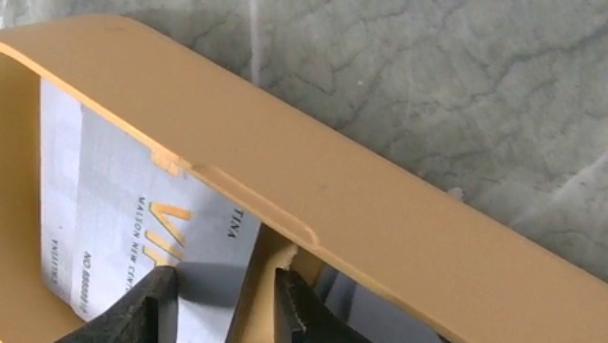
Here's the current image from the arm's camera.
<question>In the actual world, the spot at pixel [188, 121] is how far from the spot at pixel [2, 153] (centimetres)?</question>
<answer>~8.6cm</answer>
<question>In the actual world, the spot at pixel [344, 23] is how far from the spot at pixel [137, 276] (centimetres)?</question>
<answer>~8.4cm</answer>
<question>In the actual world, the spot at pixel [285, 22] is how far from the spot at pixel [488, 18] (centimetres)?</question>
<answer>~4.3cm</answer>
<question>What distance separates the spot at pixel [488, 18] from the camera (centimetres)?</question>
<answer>~11.2cm</answer>
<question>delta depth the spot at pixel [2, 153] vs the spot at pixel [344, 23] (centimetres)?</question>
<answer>~3.9cm</answer>
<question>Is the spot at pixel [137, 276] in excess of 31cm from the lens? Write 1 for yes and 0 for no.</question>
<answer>0</answer>
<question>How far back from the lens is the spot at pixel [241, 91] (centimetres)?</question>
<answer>~12.7cm</answer>
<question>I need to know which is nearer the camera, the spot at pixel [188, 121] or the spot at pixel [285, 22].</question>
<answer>the spot at pixel [188, 121]</answer>
